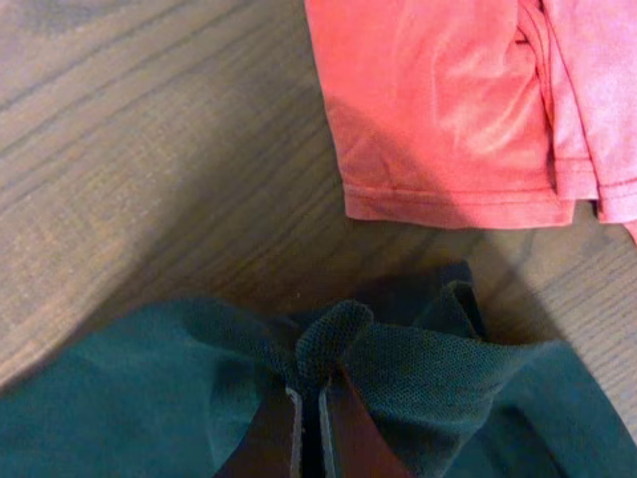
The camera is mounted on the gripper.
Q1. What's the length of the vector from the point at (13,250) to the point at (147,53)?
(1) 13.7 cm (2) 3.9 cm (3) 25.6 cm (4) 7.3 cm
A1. 1

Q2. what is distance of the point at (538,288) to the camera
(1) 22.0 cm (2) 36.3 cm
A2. 1

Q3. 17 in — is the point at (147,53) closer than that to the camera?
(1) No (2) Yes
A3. 2

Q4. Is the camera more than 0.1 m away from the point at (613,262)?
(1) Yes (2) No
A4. 1

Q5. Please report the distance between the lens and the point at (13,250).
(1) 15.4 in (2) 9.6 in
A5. 2

